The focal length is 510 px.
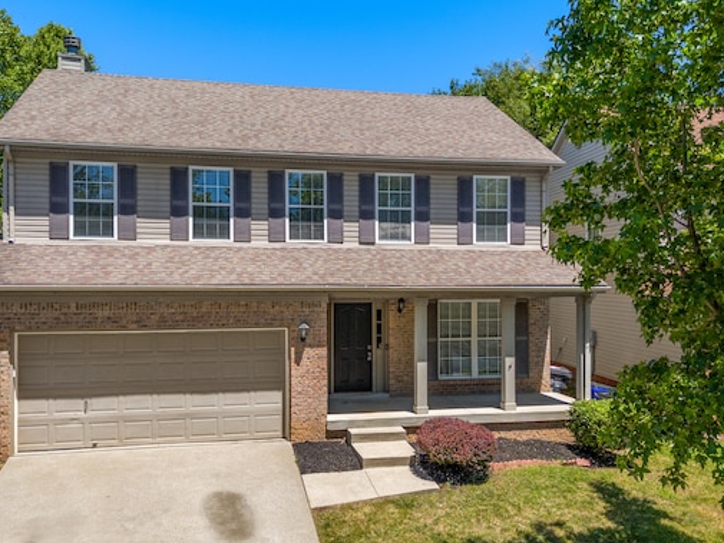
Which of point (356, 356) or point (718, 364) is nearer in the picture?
point (718, 364)

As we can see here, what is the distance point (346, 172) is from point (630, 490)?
8.62 metres

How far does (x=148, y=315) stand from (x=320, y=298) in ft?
11.4

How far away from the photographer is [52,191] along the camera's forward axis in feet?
35.6

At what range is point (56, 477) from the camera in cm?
876

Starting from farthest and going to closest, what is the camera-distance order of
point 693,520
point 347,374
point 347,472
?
point 347,374 → point 347,472 → point 693,520

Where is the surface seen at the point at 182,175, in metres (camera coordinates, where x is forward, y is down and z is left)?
(11.50, -2.17, 4.05)

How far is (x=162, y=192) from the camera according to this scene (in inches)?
451

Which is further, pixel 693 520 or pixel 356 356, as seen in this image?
pixel 356 356

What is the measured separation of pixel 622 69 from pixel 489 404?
8.70m

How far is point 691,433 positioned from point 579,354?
327 inches

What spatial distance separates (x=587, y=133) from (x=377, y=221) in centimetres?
769

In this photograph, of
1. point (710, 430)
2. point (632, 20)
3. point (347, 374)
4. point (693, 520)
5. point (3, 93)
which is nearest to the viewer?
point (710, 430)

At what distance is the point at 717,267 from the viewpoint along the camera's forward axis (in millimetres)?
4399

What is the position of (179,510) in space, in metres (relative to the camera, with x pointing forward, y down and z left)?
(7.71, 3.68, 2.80)

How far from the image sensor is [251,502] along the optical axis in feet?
26.3

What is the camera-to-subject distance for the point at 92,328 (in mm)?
9912

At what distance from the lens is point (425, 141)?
13.3 meters

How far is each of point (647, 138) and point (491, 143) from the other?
897 cm

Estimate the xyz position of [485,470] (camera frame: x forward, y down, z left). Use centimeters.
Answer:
(888, 348, -215)

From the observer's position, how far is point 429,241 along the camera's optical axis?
12646 millimetres

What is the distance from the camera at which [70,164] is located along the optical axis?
11.0 m

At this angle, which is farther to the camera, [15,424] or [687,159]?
[15,424]
